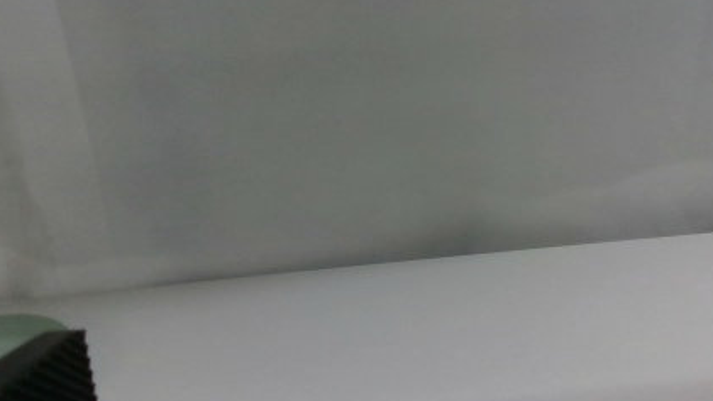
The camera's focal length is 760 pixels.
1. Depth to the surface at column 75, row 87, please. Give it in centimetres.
roughly 58.8 centimetres
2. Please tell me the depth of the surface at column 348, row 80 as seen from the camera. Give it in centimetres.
roughly 58.5 centimetres
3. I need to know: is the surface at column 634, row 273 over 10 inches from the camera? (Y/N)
Y
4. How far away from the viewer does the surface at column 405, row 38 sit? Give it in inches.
roughly 22.5 inches
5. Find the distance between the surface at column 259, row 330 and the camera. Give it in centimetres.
roughly 55.6 centimetres
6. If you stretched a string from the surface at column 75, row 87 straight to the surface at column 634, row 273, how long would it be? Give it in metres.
roughly 0.439 metres
